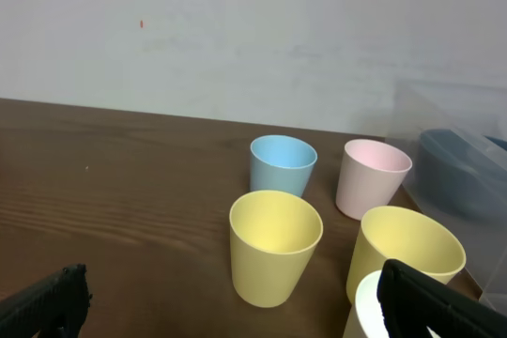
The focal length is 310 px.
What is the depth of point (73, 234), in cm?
32.4
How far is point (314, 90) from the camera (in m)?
0.55
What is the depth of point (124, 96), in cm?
59.3
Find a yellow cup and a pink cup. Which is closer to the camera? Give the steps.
Yellow cup: pixel (276, 225), depth: about 28.9 cm
Pink cup: pixel (376, 159), depth: about 38.1 cm
Compare the depths: 28.9 < 38.1
Closer: yellow cup
